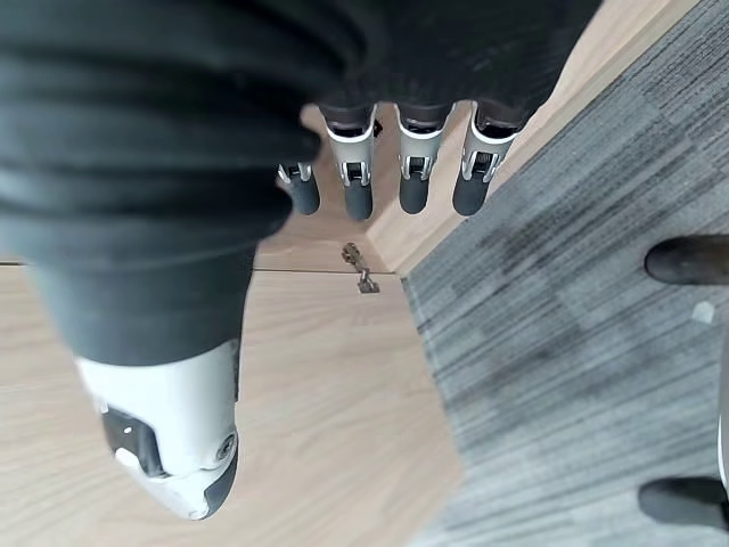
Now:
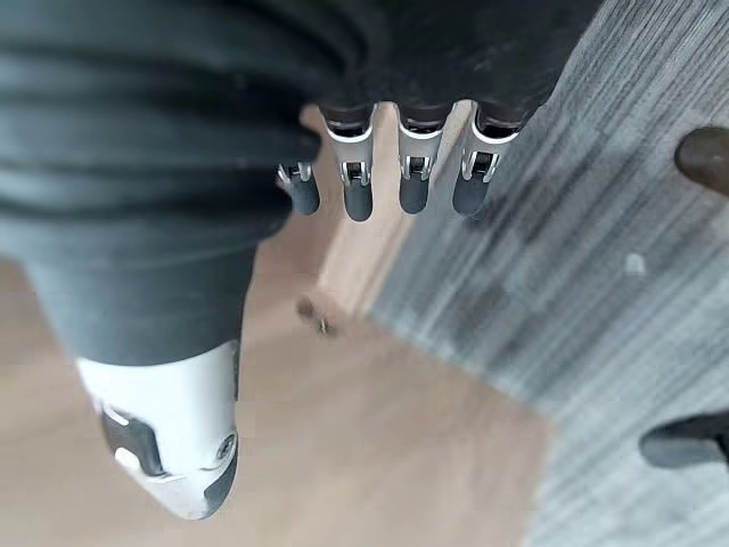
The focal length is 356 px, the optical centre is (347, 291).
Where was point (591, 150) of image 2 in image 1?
[704, 182]
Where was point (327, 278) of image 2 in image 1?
[375, 232]
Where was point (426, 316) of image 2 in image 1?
[464, 300]
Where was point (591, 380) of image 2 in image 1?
[613, 410]
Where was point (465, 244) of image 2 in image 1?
[532, 240]
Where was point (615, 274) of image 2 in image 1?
[680, 316]
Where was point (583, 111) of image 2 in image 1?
[711, 138]
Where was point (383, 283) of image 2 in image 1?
[431, 255]
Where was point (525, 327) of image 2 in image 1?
[565, 340]
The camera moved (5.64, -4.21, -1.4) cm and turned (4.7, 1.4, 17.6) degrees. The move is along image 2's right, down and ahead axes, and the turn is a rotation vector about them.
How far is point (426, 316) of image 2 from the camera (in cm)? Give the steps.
In image 1: (464, 300)
Lens distortion: small
Corrected for the turn = (464, 300) rotated by (-4.7, -1.4, -17.6) degrees = (456, 294)
Parallax in x = 456 - 426 = 30 px
Pixels from centre = 456 - 347 = 109 px
Depth = (focal length * move right - pixels from centre * move ahead) / parallax = (356 * 5.64 - 109 * (-1.4)) / 30 = (2007.84 - (-152.6)) / 30 = 2160.44 / 30 = 72.0 cm
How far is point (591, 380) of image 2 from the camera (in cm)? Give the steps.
In image 1: (613, 410)
Lens distortion: small
Corrected for the turn = (613, 410) rotated by (-4.7, -1.4, -17.6) degrees = (633, 354)
Parallax in x = 633 - 591 = 42 px
Pixels from centre = 633 - 347 = 286 px
Depth = (focal length * move right - pixels from centre * move ahead) / parallax = (356 * 5.64 - 286 * (-1.4)) / 42 = (2007.84 - (-400.4)) / 42 = 2408.24 / 42 = 57.3 cm
